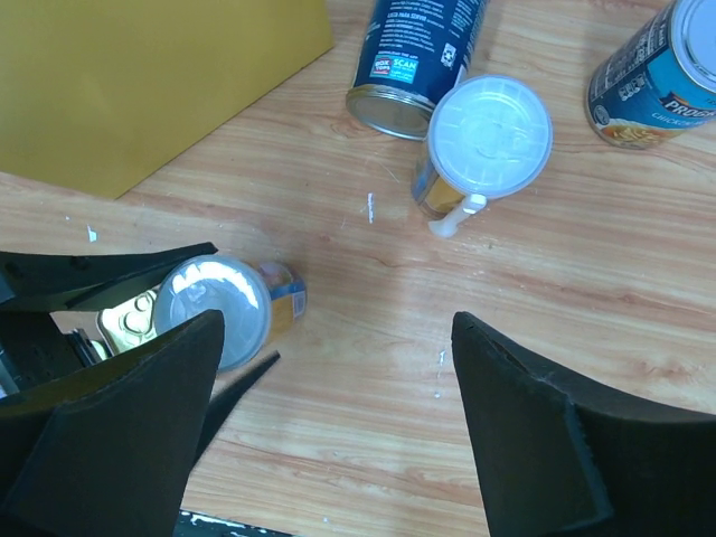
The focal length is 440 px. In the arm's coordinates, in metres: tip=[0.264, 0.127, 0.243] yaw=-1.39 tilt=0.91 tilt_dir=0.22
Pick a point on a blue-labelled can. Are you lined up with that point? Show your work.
Blue-labelled can: pixel (420, 50)
Spot straight below the gripper: (361, 299)
Offset right in the image ~ 0.042 m
Offset up in the image ~ 0.171 m
Image right, in the arm's axes = (cos(yaw), sin(yaw)) = (cos(-1.39), sin(-1.39)) = (0.180, -0.984)
Image up, in the arm's axes = (-sin(yaw), cos(yaw)) = (0.984, 0.180)
Move = offset right * image right + offset up * image up = 0.042 * (0.180, -0.984) + 0.171 * (0.984, 0.180) = (0.176, -0.011) m
New position = tip + move = (0.264, 0.127) + (0.176, -0.011) = (0.440, 0.116) m
Length of the move = sqrt(0.176**2 + (-0.011)**2) = 0.176 m
Lined up (within 0.02 m)? 0.176 >= 0.02, so no
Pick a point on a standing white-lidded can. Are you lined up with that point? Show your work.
Standing white-lidded can: pixel (489, 134)
Spot straight below the gripper: (361, 299)
Offset right in the image ~ 0.074 m
Offset up in the image ~ 0.093 m
Image right, in the arm's axes = (cos(yaw), sin(yaw)) = (cos(-1.39), sin(-1.39)) = (0.180, -0.984)
Image up, in the arm's axes = (-sin(yaw), cos(yaw)) = (0.984, 0.180)
Move = offset right * image right + offset up * image up = 0.074 * (0.180, -0.984) + 0.093 * (0.984, 0.180) = (0.105, -0.056) m
New position = tip + move = (0.264, 0.127) + (0.105, -0.056) = (0.369, 0.071) m
Length of the move = sqrt(0.105**2 + (-0.056)**2) = 0.119 m
Lined up (within 0.02 m)? 0.119 >= 0.02, so no
